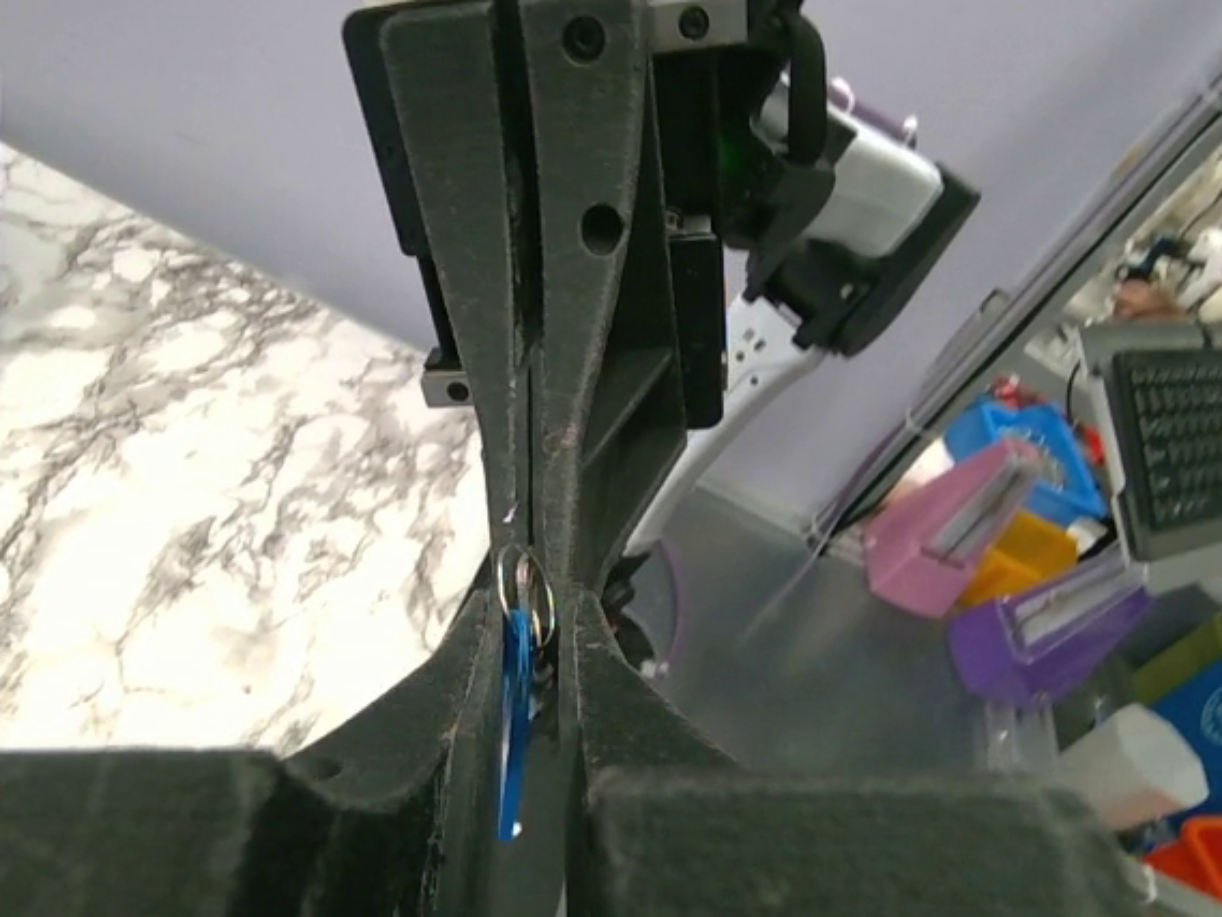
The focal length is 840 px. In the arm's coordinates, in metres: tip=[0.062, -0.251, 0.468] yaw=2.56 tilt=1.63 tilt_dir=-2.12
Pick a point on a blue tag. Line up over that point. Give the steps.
Blue tag: at (518, 647)
Going straight down, the gripper lands at: (538, 612)
Offset right in the image ≈ -0.002 m
Offset up in the image ≈ -0.007 m
Image right, in the arm's axes = (cos(yaw), sin(yaw)) = (cos(2.56), sin(2.56)) = (-0.836, 0.549)
Image up, in the arm's axes = (-sin(yaw), cos(yaw)) = (-0.549, -0.836)
Move = offset right × image right + offset up × image up = -0.002 × (-0.836, 0.549) + (-0.007) × (-0.549, -0.836) = (0.006, 0.005) m
Goal = tip + move = (0.062, -0.251) + (0.006, 0.005) = (0.068, -0.246) m
Distance to move = √(0.006² + 0.005²) = 0.008 m
Lined up before moving (within 0.02 m)? 0.008 < 0.02, so yes
